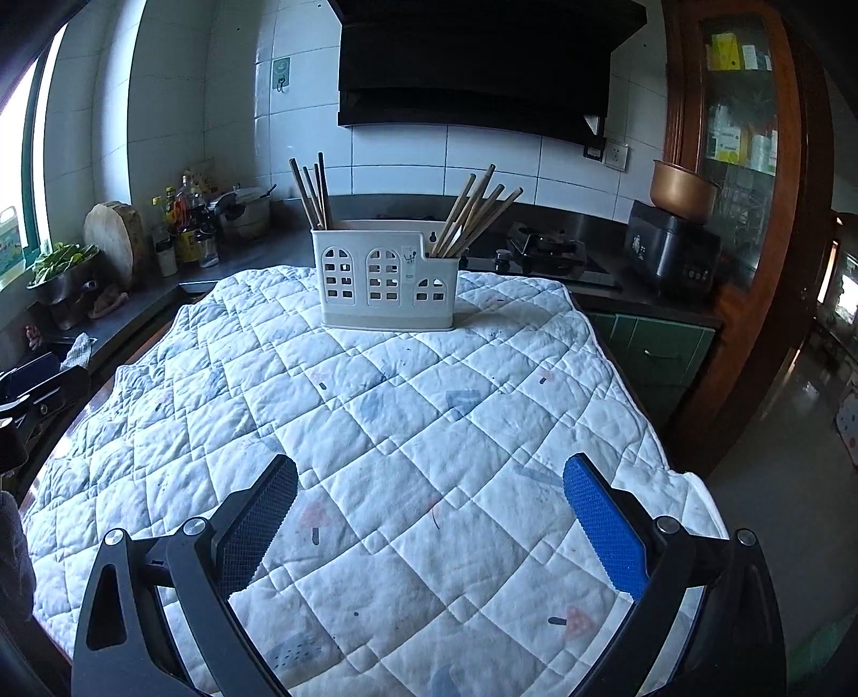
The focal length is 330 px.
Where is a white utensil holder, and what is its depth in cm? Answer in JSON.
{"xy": [376, 274], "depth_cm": 41.1}
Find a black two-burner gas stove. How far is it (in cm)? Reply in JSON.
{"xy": [525, 250], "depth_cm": 84.8}
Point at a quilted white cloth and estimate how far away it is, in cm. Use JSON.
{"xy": [430, 560], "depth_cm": 20.5}
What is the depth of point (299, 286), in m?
0.583
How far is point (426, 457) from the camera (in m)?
0.284
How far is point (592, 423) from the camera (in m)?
0.319
